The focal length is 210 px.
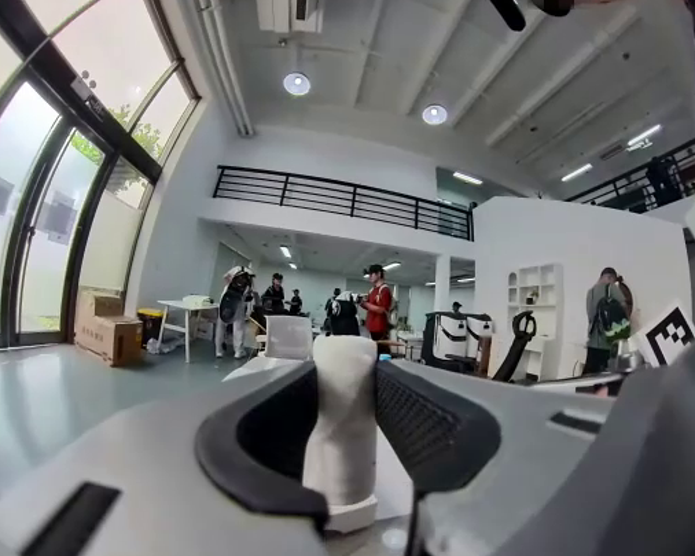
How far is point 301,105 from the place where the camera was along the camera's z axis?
13.884ft

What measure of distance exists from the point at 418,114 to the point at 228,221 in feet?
18.31

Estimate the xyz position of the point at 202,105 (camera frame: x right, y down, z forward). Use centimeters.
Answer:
(-269.6, -315.4, 259.8)

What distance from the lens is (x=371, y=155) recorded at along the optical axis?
15.084 feet

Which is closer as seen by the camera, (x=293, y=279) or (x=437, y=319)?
(x=437, y=319)

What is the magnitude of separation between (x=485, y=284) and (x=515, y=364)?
3.81m

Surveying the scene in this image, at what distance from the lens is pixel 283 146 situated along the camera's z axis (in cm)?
419.7

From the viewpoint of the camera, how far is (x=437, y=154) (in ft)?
15.95

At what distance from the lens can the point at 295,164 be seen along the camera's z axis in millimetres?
4207

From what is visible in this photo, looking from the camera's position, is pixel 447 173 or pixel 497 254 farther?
pixel 447 173

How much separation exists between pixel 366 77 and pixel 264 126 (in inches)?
108.03

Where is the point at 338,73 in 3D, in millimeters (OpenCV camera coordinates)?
(-202, -4645, 3454)

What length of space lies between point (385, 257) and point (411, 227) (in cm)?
152.9

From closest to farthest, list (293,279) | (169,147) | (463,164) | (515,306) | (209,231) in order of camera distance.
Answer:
(169,147), (515,306), (209,231), (463,164), (293,279)

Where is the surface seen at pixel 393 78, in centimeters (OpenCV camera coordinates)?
(110.0, -467.5, 358.6)

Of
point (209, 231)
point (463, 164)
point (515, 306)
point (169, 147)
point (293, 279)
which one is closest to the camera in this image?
point (169, 147)

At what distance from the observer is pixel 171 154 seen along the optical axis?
8.079 ft

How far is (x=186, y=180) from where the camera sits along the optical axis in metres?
2.85

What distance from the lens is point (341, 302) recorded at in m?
1.92

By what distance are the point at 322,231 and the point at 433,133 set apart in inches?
174.22

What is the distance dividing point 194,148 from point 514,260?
6.38 meters

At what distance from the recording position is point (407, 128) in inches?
186.82

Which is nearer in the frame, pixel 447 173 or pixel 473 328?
pixel 473 328
